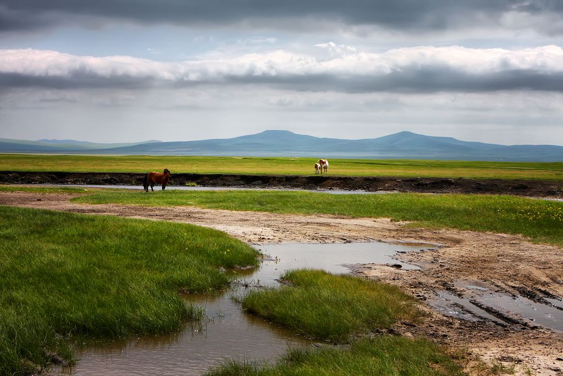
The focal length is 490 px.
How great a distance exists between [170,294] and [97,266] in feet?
10.5

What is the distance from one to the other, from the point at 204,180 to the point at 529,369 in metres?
46.9

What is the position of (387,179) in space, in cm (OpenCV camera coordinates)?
(1118, -87, 5112)

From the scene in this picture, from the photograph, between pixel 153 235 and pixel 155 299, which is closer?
pixel 155 299

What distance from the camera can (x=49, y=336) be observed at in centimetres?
919

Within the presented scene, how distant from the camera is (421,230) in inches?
928

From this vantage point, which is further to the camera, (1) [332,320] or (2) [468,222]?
(2) [468,222]

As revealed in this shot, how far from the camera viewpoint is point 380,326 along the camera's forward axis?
10320 mm

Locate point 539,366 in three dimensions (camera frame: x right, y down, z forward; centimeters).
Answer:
(437, 302, 823)

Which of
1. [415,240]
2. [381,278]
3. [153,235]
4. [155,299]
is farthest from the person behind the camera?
[415,240]

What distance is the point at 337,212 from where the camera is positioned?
92.7 feet

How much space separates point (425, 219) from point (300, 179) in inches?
1090

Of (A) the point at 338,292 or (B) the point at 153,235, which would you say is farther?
(B) the point at 153,235

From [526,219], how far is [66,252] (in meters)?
20.9

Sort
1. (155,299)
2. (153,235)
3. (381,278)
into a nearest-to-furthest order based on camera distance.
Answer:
(155,299)
(381,278)
(153,235)

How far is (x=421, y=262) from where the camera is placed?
16750 millimetres

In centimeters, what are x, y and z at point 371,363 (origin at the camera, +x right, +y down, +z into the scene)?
(149, 287, 799)

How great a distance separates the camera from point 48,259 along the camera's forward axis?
550 inches

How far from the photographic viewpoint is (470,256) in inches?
691

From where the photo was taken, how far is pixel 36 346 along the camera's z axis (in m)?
8.70

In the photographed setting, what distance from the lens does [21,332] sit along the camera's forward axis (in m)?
8.95

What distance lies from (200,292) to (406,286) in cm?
563

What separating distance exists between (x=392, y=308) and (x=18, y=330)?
769 centimetres
